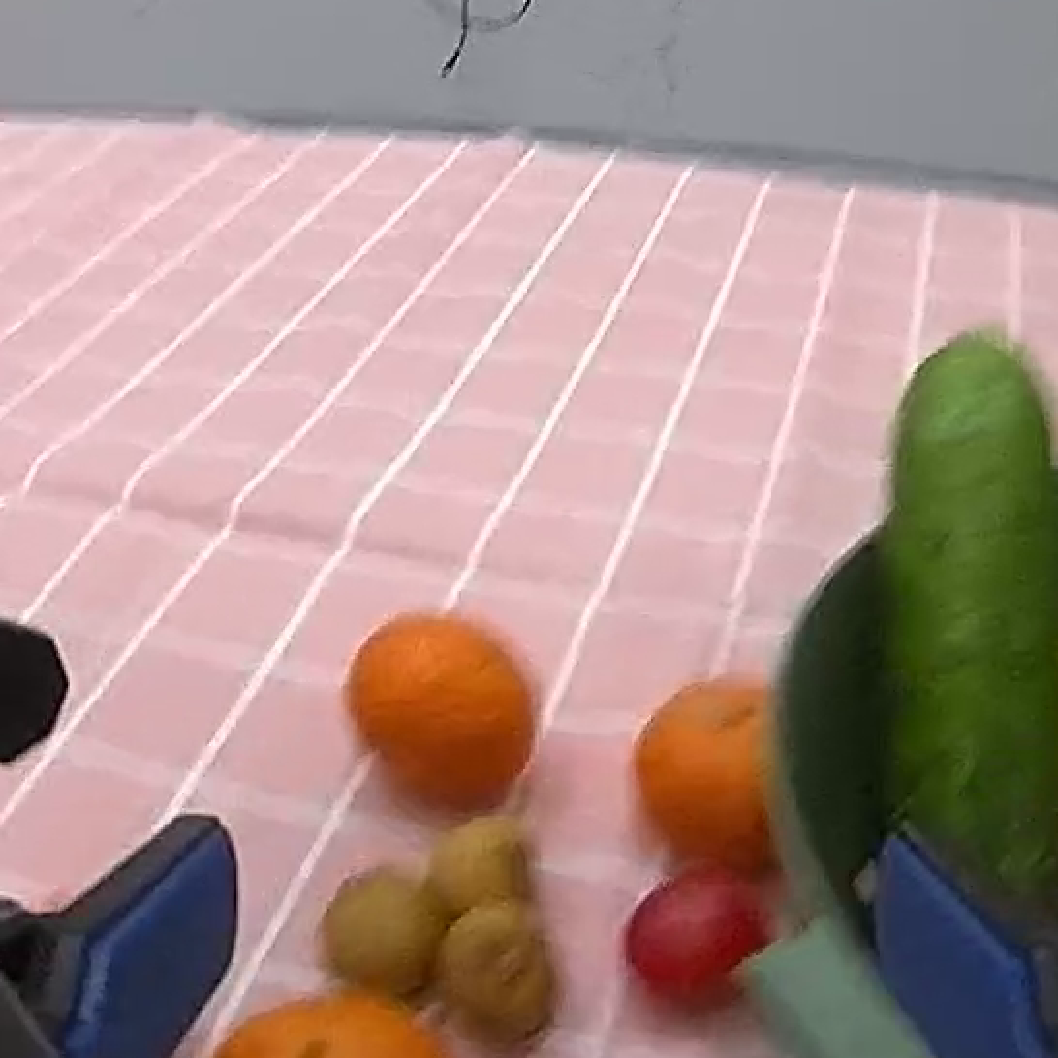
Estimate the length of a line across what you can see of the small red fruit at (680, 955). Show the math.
Actual size ≈ 2.9 cm
Opposite edges: (652, 1001), (729, 879)
Size in pixels = √((729 − 652)² + (1001 − 879)²) = 144 px
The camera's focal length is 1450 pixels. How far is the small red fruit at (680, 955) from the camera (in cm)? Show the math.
Distance = focal length × actual size / size in pixels = 1450 × 2.9 / 144 = 29.2 cm
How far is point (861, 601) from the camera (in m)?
0.286
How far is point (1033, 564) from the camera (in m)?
0.265
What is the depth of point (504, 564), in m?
0.422
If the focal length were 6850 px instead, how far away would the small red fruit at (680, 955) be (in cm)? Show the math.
Distance = focal length × actual size / size in pixels = 6850 × 2.9 / 144 = 138.0 cm
